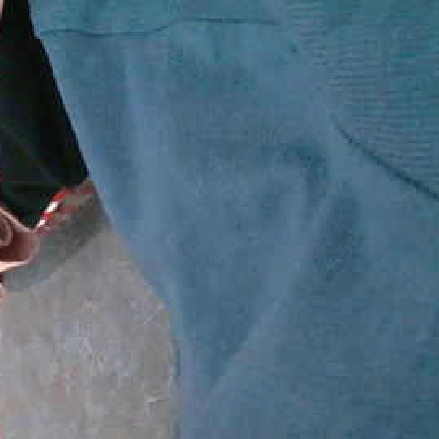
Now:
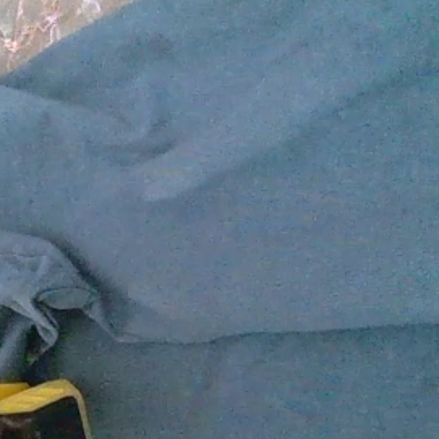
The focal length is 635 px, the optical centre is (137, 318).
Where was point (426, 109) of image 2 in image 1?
out of view
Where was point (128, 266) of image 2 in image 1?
out of view
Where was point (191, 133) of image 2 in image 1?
out of view
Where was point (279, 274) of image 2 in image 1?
out of view
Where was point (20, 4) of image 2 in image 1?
out of view
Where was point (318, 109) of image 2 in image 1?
out of view
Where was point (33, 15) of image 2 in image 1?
out of view
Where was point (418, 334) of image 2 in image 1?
out of view
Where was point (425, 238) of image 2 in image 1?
out of view
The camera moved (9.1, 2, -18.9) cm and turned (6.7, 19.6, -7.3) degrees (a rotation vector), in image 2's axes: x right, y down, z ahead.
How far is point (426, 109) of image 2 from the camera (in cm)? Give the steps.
In image 1: out of view, so can't triangulate
Estimated depth: about 17.0 cm
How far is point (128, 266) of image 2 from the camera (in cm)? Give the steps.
In image 1: out of view, so can't triangulate
Estimated depth: about 24.9 cm
